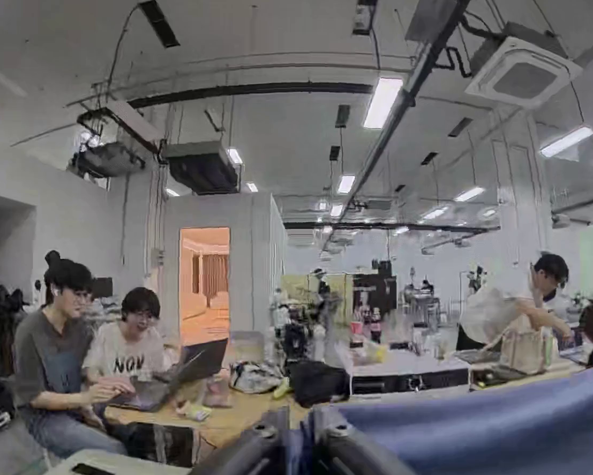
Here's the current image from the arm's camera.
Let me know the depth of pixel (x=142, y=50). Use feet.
Approximately 14.4 ft.

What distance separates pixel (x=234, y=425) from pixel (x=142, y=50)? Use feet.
Roughly 19.3 ft in a straight line.

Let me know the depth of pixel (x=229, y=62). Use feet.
Close to 16.0 ft.

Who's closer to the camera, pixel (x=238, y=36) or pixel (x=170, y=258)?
The nearer one is pixel (x=238, y=36).

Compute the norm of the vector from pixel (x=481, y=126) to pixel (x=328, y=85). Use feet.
It comes to 16.5 ft.

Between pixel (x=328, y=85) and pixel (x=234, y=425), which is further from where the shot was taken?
That's pixel (x=328, y=85).

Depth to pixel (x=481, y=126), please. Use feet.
Maybe 20.9 ft.

